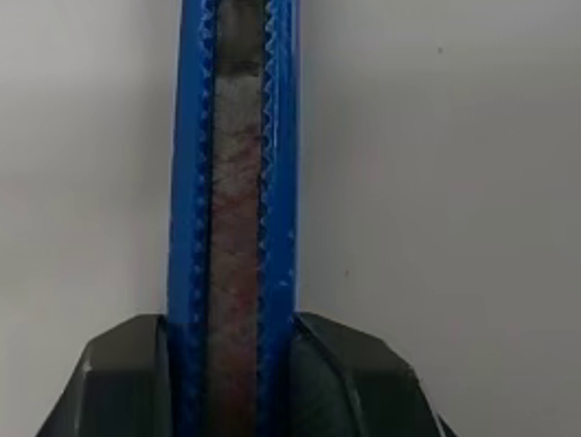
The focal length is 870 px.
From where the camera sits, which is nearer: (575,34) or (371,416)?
(371,416)

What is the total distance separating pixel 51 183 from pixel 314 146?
0.105 ft

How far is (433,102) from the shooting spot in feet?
0.344

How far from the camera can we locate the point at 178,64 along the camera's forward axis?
10.6 cm

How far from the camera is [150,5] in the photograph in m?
0.111

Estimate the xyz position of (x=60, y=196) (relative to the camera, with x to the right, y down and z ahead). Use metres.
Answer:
(-0.028, -0.003, 0.103)

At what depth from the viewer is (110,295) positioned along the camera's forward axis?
0.321 feet

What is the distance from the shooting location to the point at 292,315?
93 millimetres

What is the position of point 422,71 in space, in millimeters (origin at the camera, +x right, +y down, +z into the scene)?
(15, -17, 106)

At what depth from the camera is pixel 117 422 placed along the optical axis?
0.221ft

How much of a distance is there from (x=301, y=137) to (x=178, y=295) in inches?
0.96

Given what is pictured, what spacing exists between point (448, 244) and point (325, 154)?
0.69 inches

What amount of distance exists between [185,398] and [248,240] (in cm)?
1.9

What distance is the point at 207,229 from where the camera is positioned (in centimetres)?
9.8

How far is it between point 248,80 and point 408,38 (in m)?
0.020

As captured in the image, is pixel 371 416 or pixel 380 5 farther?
pixel 380 5

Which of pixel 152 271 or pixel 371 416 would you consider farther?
pixel 152 271

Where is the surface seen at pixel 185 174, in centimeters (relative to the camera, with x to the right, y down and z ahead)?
(-1.2, -0.5, 10.0)

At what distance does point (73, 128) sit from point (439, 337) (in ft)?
0.165

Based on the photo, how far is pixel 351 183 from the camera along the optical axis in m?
0.102

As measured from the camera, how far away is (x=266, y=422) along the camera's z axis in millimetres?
88
